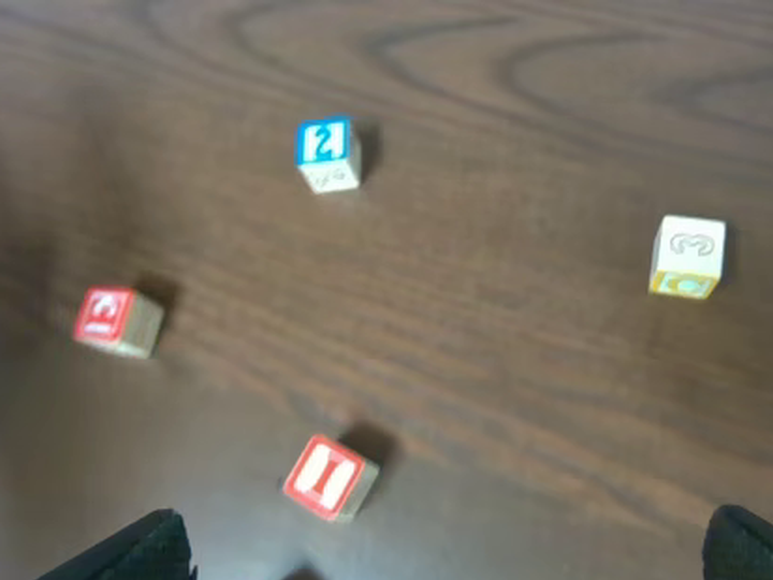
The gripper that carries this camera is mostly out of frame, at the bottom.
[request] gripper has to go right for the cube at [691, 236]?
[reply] yes
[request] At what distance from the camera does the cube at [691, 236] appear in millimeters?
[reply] roughly 297 mm
